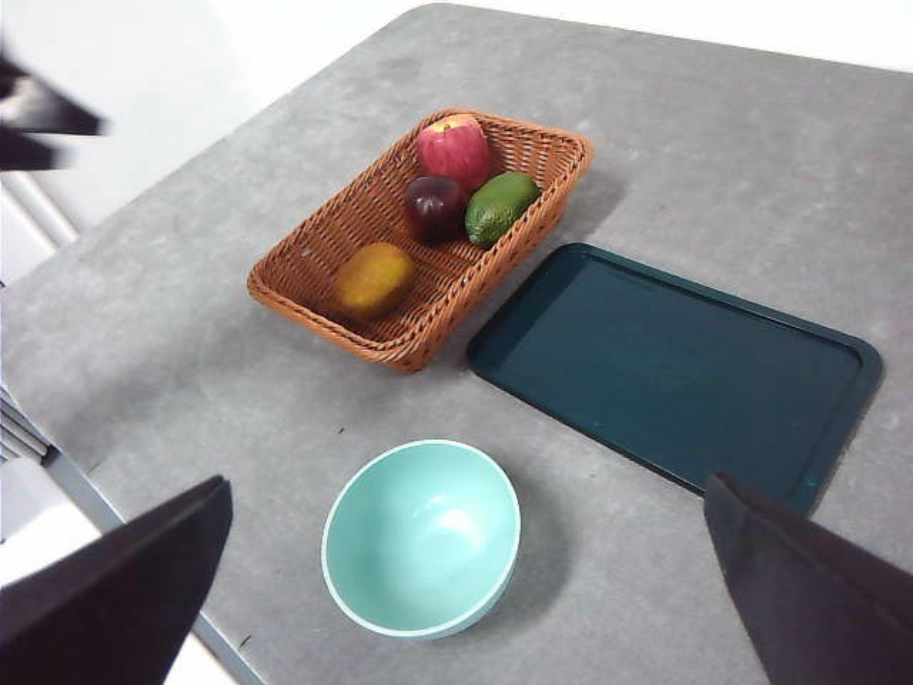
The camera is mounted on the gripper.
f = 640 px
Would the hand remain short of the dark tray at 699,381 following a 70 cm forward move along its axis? No
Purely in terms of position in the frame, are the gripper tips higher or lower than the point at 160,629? Higher
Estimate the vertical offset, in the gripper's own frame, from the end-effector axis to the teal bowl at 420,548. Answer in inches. 8.3 in down
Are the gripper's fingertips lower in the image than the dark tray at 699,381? Yes
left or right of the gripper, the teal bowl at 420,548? Left
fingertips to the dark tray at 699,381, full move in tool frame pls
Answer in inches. 6.6 in right, 4.9 in down, 12.5 in forward
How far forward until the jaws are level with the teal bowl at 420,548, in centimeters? Approximately 24.2 cm
